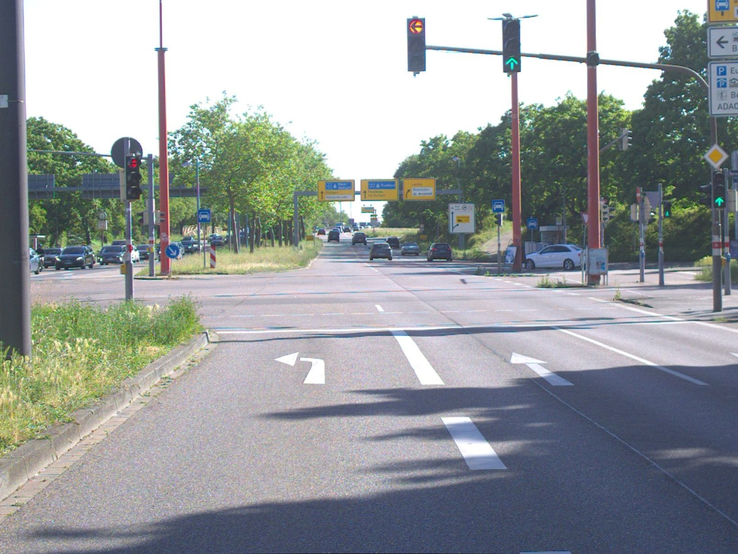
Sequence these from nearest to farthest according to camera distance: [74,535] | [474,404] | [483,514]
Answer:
1. [74,535]
2. [483,514]
3. [474,404]

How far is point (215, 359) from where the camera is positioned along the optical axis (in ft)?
66.6

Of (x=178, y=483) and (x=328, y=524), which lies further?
(x=178, y=483)

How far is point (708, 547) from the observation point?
8104 mm

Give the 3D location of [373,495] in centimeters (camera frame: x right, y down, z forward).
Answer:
(3, 134, 975)

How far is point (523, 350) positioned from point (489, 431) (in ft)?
31.9

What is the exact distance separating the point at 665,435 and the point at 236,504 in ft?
15.4

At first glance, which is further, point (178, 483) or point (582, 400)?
point (582, 400)

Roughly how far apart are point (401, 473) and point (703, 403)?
18.2 feet

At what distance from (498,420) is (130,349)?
542 cm

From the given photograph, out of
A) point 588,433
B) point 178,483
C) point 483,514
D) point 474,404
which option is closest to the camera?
point 483,514

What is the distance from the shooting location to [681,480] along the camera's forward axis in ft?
33.8

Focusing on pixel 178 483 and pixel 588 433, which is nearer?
pixel 178 483

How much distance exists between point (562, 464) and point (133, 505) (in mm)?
3269

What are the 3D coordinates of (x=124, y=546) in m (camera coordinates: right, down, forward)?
(-1.23, 1.35, 7.95)

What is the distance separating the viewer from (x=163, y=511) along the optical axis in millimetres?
9004

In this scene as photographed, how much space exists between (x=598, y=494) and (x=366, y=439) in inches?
113

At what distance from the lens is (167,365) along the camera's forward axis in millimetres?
17717

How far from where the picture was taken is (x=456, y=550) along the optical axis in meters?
7.98

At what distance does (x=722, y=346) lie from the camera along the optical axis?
23.2 m

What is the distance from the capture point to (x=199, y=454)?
1142 centimetres

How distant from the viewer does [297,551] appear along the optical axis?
7861 millimetres

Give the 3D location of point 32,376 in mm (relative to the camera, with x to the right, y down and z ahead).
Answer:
(-2828, 830, 13275)
